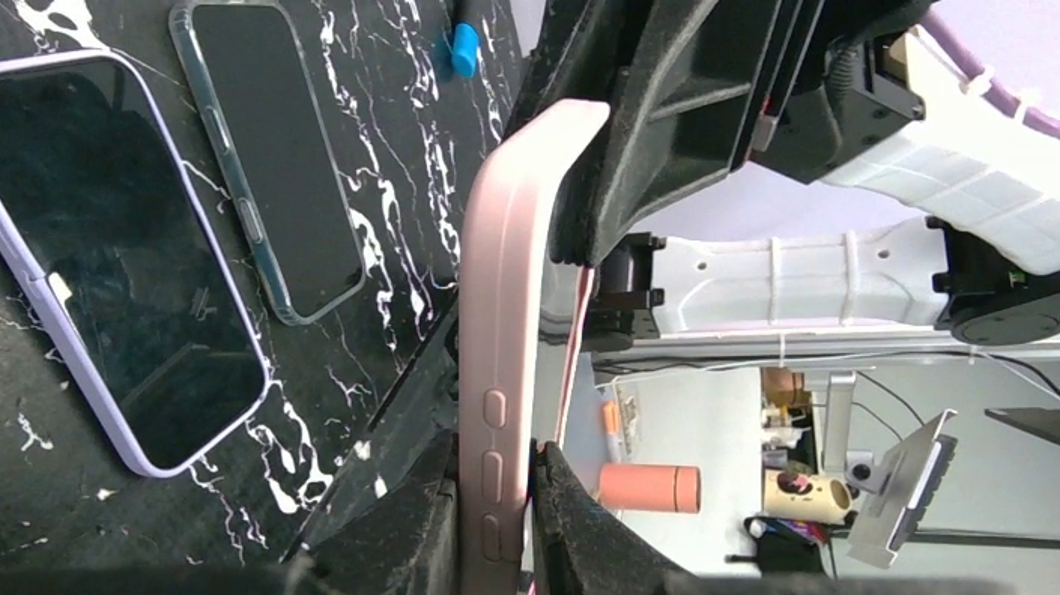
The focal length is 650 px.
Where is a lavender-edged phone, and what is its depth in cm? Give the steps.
Position in the image: (45, 123)
Edges: (10, 60), (220, 438)
Span in the image = √((220 - 10)² + (438 - 60)²) = 432 px
Real span ≈ 15.1 cm
Distance = focal length · real span / span in the image = 650 · 15.1 / 432 = 22.7 cm
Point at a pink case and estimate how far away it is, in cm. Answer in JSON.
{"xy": [528, 164], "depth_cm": 9.1}
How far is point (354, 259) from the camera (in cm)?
37.2
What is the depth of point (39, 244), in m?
0.210
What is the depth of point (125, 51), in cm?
25.3
